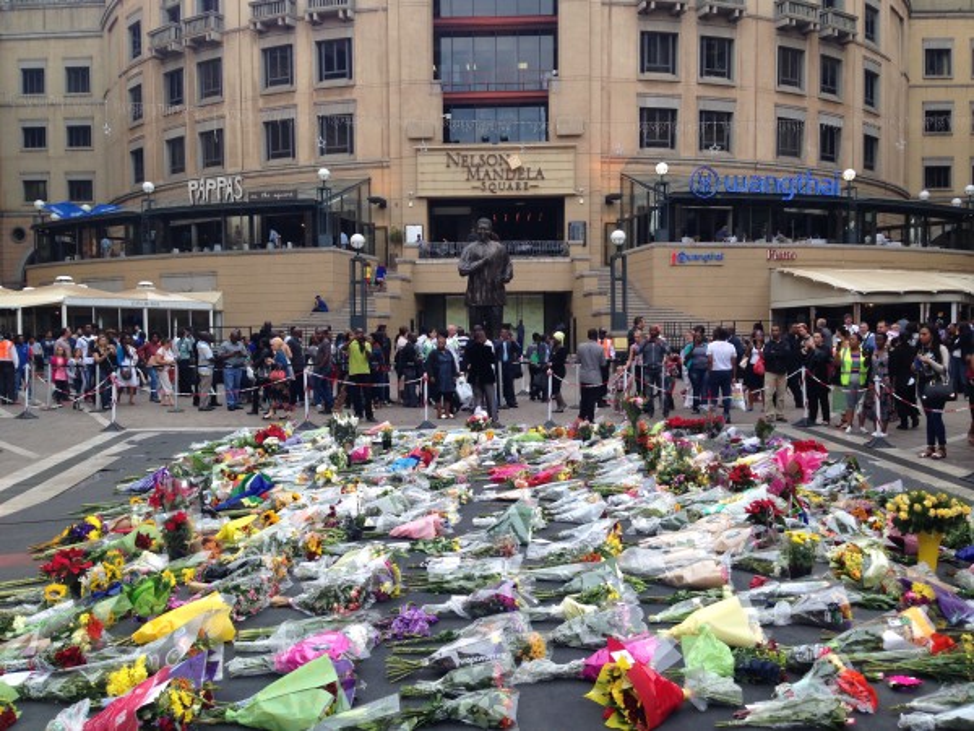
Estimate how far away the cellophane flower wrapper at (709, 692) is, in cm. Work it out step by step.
Edge pixels: (683, 689), (742, 689)
Real span ≈ 33.4 cm
Apparent span = 742 - 683 = 59 px
Focal length ≈ 930 px
Depth = focal length * real span / apparent span = 930 * 33.4 / 59 = 526.5 cm
